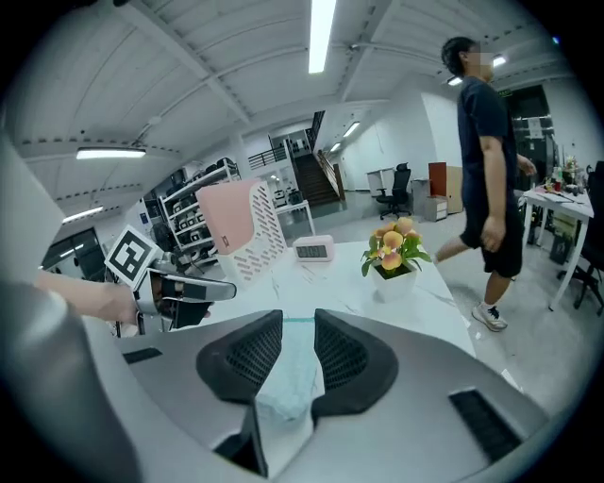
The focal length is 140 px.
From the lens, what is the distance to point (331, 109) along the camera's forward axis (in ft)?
8.334

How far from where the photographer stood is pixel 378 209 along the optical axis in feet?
10.505

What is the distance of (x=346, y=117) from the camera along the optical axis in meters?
3.146

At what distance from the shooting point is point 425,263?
28.7cm

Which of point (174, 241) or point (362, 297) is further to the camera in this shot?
point (174, 241)

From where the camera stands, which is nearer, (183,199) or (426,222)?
(426,222)

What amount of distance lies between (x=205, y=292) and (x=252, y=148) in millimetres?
5328

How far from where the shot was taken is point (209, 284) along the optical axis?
18.2 cm

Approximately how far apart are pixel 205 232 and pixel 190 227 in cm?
36.4

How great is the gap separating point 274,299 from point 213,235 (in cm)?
25.2

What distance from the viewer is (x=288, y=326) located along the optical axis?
0.843ft

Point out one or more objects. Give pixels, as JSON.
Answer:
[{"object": "pouch", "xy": [293, 373]}]

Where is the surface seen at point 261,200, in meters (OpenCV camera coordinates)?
(-0.137, -0.137, 0.502)

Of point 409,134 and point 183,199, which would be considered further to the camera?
point 183,199

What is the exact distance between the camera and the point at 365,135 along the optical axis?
3.379m

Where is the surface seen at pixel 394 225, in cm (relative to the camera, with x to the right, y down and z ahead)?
(16.8, -2.1, 22.4)

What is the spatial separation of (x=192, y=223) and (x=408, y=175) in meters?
4.602

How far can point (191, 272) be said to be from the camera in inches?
110.57
